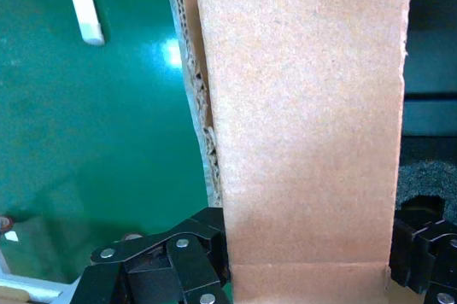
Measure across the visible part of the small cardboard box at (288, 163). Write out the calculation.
True size ≈ 5.5 cm
Endpoints: (219, 163), (397, 163)
Apparent size = 397 - 219 = 178 px
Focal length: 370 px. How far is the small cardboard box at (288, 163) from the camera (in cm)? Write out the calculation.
Distance = focal length × true size / apparent size = 370 × 5.5 / 178 = 11.4 cm
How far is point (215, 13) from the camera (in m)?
0.10
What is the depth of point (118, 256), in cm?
11.3
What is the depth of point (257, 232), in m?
0.12
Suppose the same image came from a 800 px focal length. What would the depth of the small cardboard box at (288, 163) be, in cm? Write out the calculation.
Distance = focal length × true size / apparent size = 800 × 5.5 / 178 = 24.7 cm
